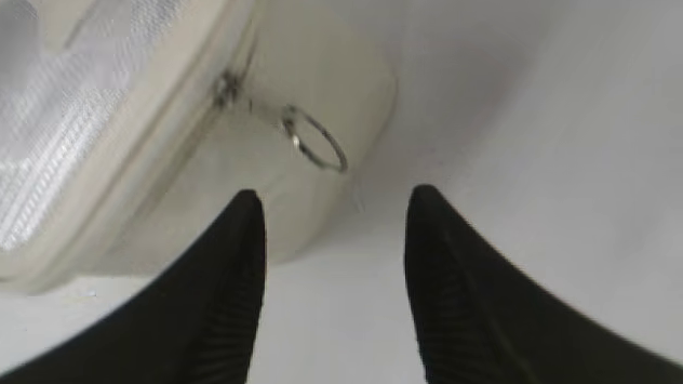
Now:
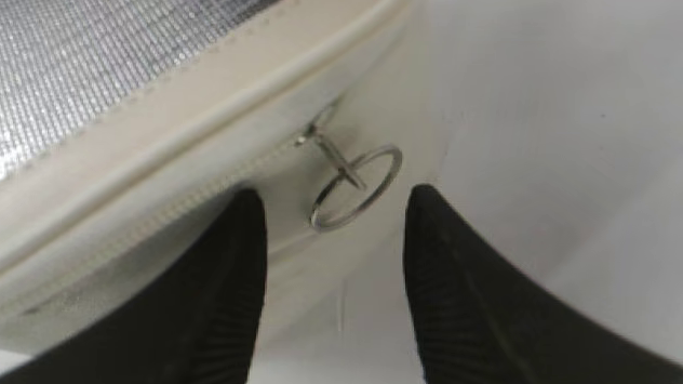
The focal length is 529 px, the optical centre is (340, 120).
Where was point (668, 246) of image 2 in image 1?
[579, 77]
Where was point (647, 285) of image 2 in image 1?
[570, 110]
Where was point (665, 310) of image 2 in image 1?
[587, 124]
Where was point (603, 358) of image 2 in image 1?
on the gripper
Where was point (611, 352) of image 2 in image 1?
on the gripper
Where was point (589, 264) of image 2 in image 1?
[527, 111]
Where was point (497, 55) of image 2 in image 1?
out of view
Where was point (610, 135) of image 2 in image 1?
[519, 10]
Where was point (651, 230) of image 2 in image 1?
[564, 71]
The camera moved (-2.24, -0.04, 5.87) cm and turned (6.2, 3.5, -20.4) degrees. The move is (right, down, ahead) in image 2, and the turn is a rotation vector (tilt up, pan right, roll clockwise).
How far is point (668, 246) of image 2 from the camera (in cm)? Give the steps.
Match in image 1: (579, 77)
Lens distortion: small
With the camera's turn undone = (579, 77) rotated by (-6.2, -3.5, 20.4) degrees = (533, 212)
Parallax in x = 533 - 668 = -135 px
Pixels from centre = 533 - 340 = 193 px
Depth = (focal length * move right - pixels from centre * move ahead) / parallax = (529 * (-2.24) - 193 * 5.87) / (-135) = (-1184.96 - 1132.91) / (-135) = -2317.87 / (-135) = 17.2 cm
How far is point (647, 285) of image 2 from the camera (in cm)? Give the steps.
Match in image 1: (570, 110)
Lens distortion: small
With the camera's turn undone = (570, 110) rotated by (-6.2, -3.5, 20.4) degrees = (515, 240)
Parallax in x = 515 - 647 = -132 px
Pixels from centre = 515 - 340 = 175 px
Depth = (focal length * move right - pixels from centre * move ahead) / parallax = (529 * (-2.24) - 175 * 5.87) / (-132) = (-1184.96 - 1027.25) / (-132) = -2212.21 / (-132) = 16.8 cm
